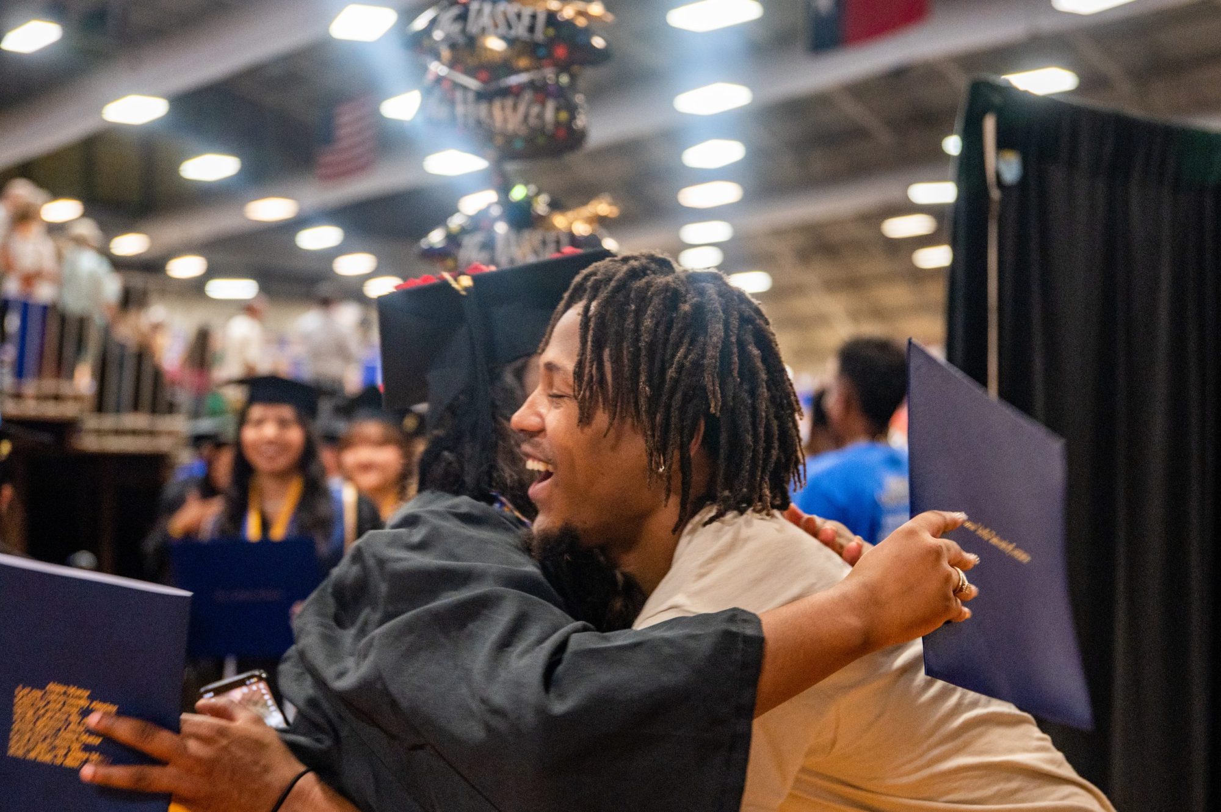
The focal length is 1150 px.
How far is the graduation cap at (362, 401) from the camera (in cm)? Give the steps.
Endpoints: (339, 408), (383, 398)
Real size ≈ 19.1 cm
Size in pixels = sqrt((383 - 339)^2 + (408 - 398)^2) = 45 px
Depth = focal length * real size / size in pixels = 1150 * 19.1 / 45 = 488.1 cm
